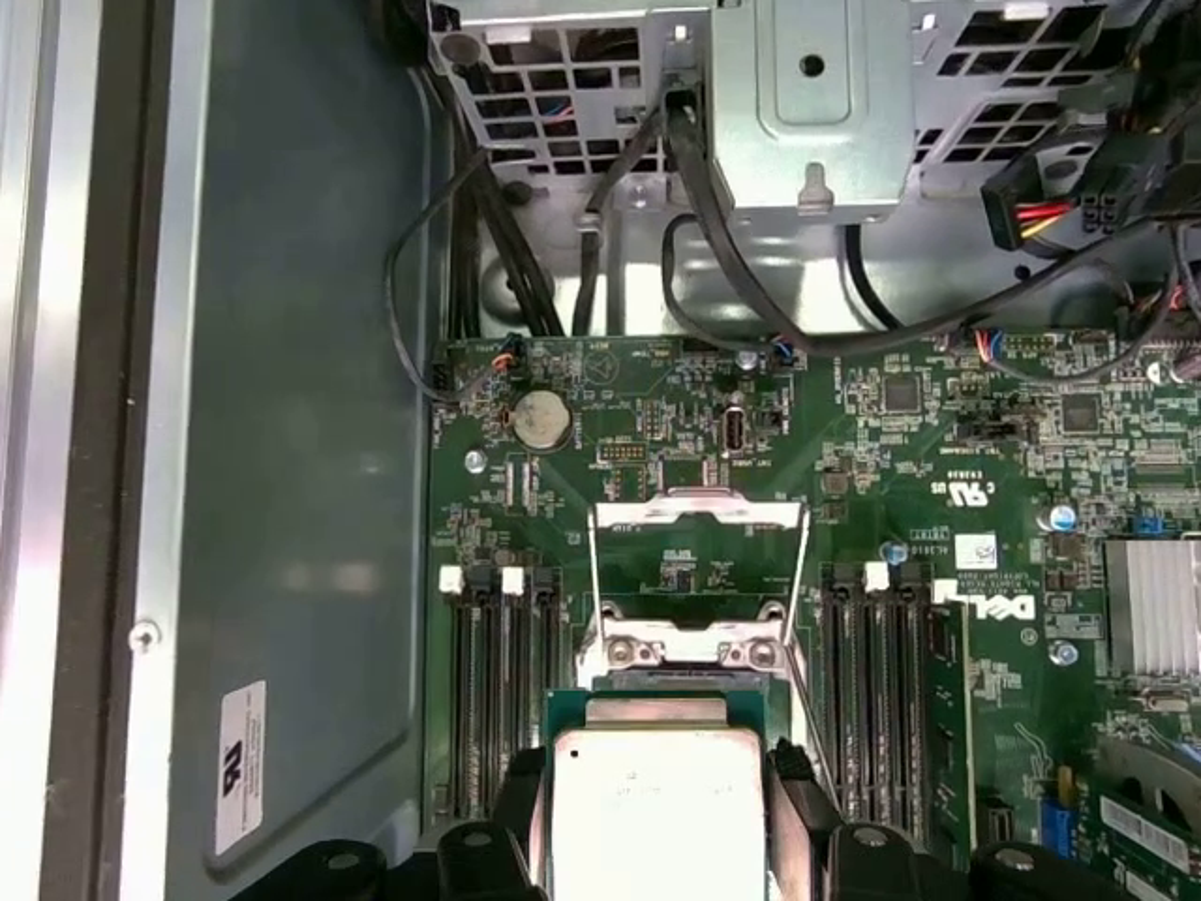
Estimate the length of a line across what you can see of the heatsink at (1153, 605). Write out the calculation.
Real span ≈ 4.2 cm
Endpoints: (1153, 539), (1153, 674)
Span in pixels = 674 - 539 = 135 px
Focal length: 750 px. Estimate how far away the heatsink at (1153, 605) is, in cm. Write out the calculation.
Depth = focal length · real span / span in pixels = 750 · 4.2 / 135 = 23.3 cm
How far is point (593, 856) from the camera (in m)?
0.15
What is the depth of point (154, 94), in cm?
11.9
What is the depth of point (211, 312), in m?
0.14
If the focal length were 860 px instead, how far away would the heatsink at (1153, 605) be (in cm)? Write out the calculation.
Depth = focal length · real span / span in pixels = 860 · 4.2 / 135 = 26.8 cm
